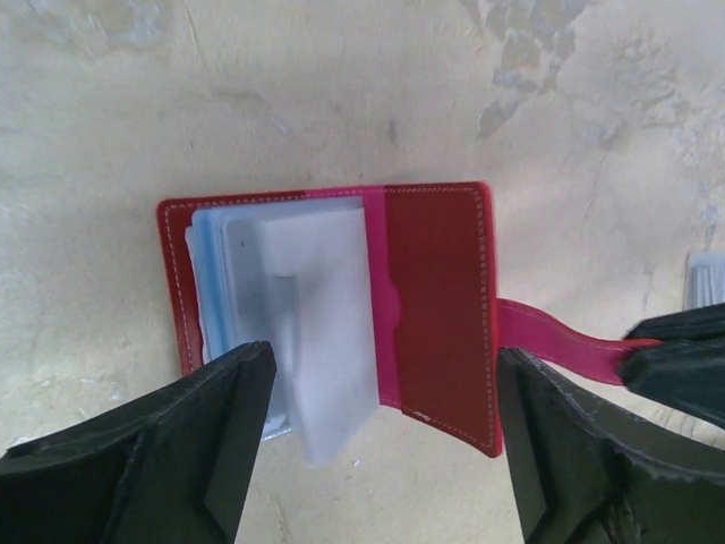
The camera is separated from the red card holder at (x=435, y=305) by 7.2 inches.
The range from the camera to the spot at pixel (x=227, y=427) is 4.4 inches.
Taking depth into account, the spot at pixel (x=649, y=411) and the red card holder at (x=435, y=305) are 11.0 inches apart.
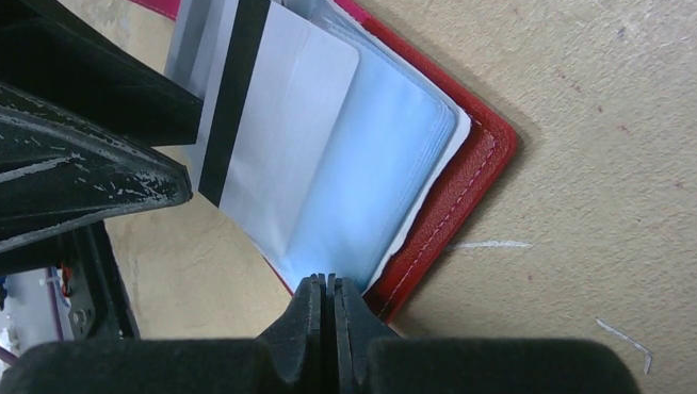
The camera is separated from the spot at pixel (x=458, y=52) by 4.7 inches.
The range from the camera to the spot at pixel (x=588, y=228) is 4.0 inches.
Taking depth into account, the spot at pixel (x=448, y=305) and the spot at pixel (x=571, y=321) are 1.3 inches apart.
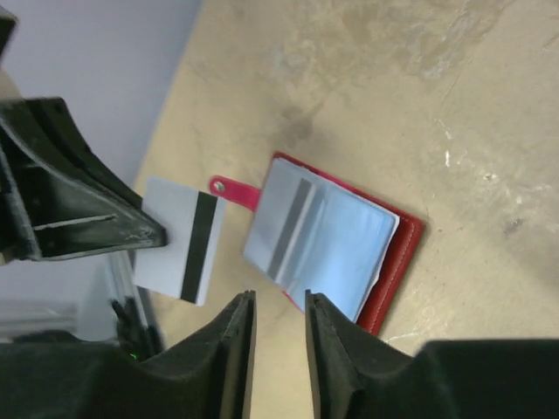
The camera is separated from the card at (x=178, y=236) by 9.9 inches.
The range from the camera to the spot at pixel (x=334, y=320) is 4.1 inches.
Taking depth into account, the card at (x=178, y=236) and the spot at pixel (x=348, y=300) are 4.7 inches apart.
